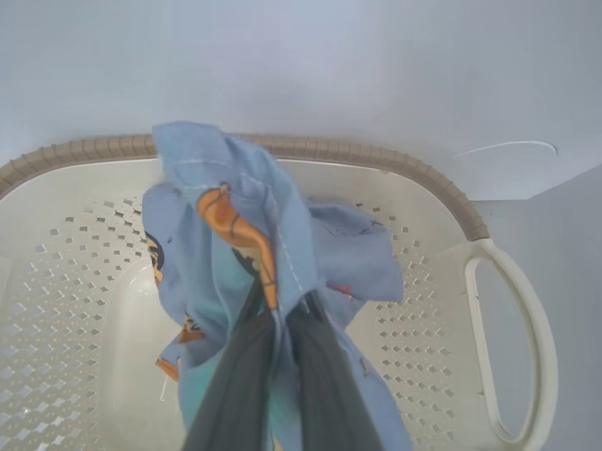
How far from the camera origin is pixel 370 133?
0.188 m

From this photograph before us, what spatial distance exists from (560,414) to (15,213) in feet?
1.562

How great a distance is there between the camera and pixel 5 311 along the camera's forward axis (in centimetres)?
18.1

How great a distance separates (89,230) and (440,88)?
243 mm

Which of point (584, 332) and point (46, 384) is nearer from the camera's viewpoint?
point (46, 384)

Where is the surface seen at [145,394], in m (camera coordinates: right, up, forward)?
(-0.131, -0.144, 0.255)

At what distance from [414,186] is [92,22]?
169mm

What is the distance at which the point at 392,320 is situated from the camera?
239mm

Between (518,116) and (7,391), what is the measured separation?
356 millimetres

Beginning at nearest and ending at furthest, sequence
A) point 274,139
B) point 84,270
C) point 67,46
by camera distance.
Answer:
point 67,46 < point 274,139 < point 84,270

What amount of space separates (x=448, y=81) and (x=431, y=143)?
0.063 m

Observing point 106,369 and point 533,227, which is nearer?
point 106,369

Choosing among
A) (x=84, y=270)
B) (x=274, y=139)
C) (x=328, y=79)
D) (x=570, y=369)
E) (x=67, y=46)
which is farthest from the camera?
(x=570, y=369)

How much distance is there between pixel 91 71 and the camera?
11.7cm

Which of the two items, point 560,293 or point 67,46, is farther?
point 560,293

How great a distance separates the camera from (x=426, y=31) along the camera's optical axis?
0.119 metres

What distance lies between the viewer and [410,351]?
0.217 meters

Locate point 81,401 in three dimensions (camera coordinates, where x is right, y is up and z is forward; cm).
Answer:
(-17.2, -13.9, 23.2)

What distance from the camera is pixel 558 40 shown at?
0.129m

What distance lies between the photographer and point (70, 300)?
23.5 cm

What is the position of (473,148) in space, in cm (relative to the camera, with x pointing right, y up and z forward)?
(12.5, 5.5, 22.3)

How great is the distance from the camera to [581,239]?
1.177 ft

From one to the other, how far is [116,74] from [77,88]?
0.020 metres
